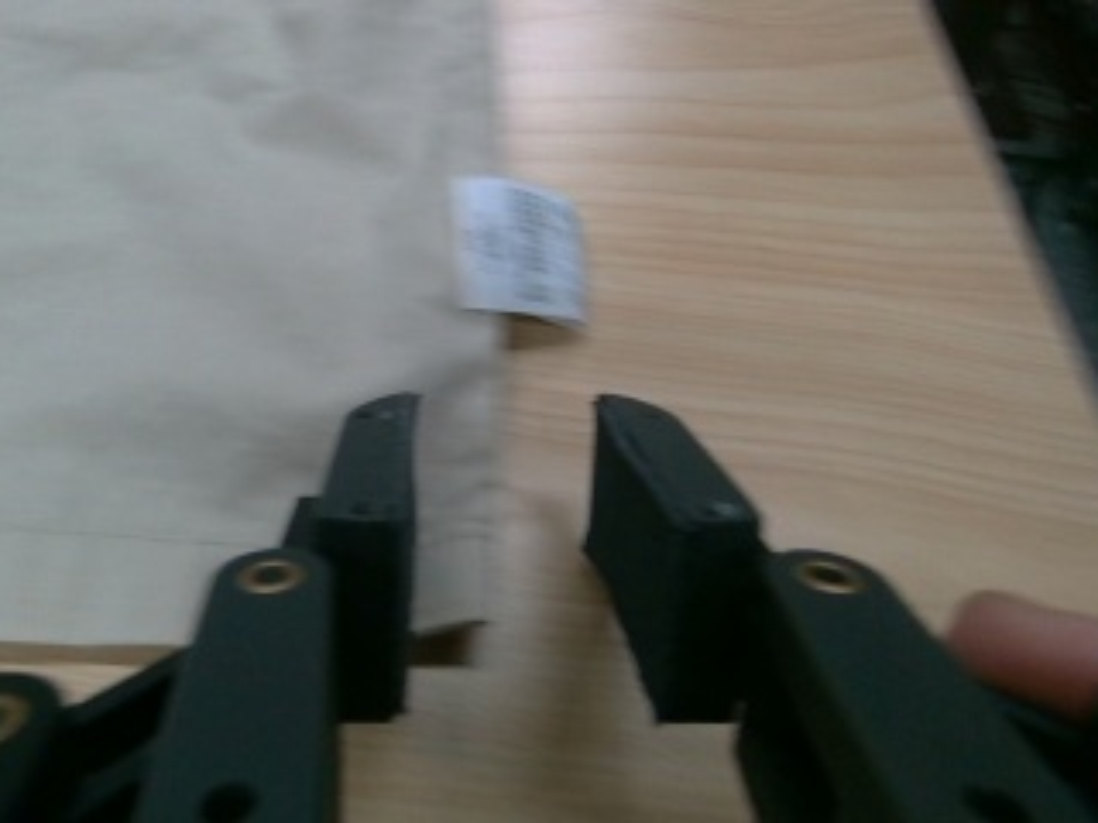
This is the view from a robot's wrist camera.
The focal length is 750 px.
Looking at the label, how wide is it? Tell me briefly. The real-world width of the label is close to 2.4 centimetres.
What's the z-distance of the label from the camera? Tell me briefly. The range from the camera to the label is 14.1 centimetres.
